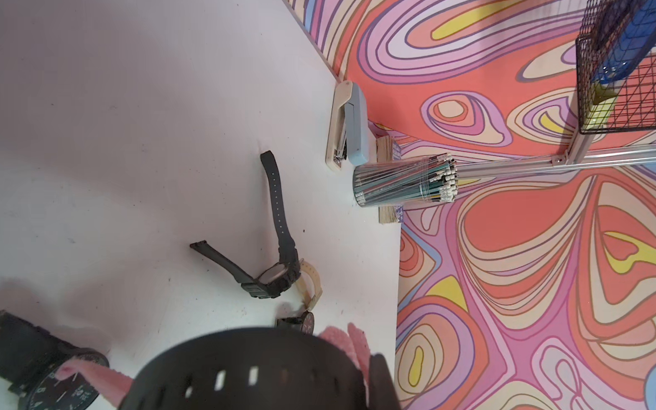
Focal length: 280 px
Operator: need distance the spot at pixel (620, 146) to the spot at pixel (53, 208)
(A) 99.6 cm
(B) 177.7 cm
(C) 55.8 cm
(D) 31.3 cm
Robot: A
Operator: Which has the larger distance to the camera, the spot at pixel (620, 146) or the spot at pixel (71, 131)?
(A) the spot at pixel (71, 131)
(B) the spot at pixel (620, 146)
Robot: B
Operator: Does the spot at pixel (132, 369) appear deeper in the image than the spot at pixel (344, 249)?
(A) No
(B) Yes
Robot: A
